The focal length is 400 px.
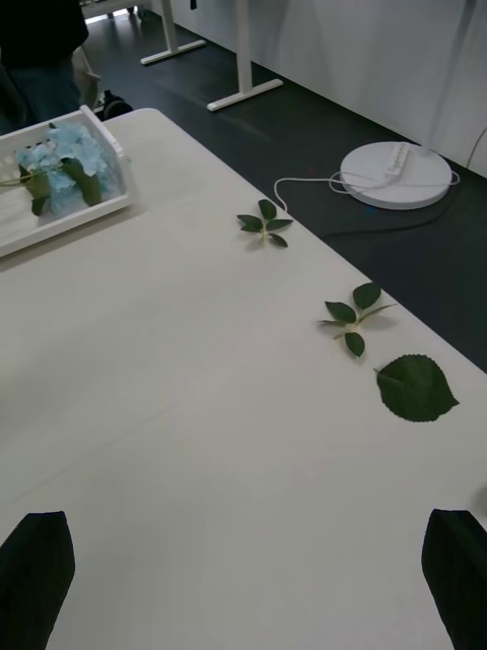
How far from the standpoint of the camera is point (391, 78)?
211.8 centimetres

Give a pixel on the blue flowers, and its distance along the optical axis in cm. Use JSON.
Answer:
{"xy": [63, 163], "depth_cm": 82.9}

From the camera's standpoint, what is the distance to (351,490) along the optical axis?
0.478 m

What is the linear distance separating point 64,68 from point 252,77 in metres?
2.073

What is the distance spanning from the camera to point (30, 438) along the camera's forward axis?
0.552 m

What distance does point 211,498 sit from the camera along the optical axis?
1.592 feet

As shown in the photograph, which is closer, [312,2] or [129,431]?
[129,431]

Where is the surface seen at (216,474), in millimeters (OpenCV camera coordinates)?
(-28, 187, 502)

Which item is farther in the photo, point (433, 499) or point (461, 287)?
point (461, 287)

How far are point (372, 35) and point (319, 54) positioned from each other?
45.4 cm

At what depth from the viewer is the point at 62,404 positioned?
580 millimetres

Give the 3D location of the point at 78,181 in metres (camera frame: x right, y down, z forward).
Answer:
(-0.334, -0.303, 0.828)

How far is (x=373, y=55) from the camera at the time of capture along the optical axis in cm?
213.0

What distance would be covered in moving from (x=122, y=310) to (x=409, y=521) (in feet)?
1.705

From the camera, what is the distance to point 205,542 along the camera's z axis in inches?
17.97

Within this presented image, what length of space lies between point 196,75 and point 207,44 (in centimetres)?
62.6

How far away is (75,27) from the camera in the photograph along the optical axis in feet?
4.020
